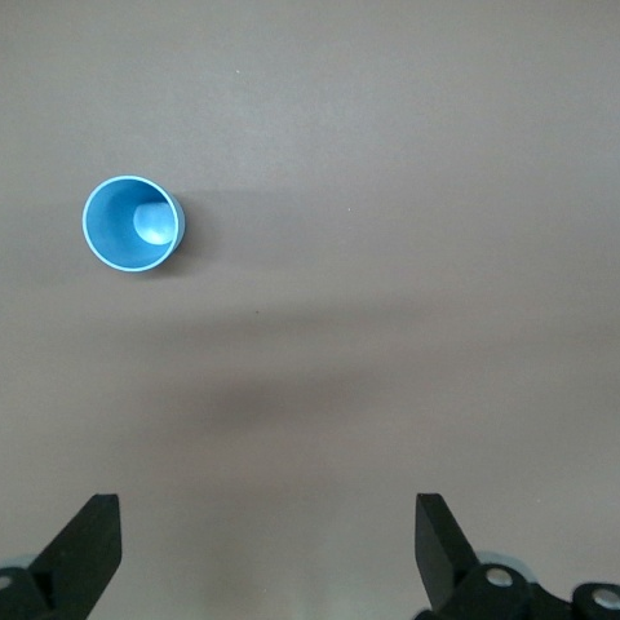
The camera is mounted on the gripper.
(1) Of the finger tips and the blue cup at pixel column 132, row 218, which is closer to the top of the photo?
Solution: the blue cup at pixel column 132, row 218
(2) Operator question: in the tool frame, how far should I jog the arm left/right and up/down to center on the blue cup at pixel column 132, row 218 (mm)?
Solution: 163 mm left, 130 mm up
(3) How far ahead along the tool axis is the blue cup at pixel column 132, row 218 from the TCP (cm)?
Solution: 35.8 cm
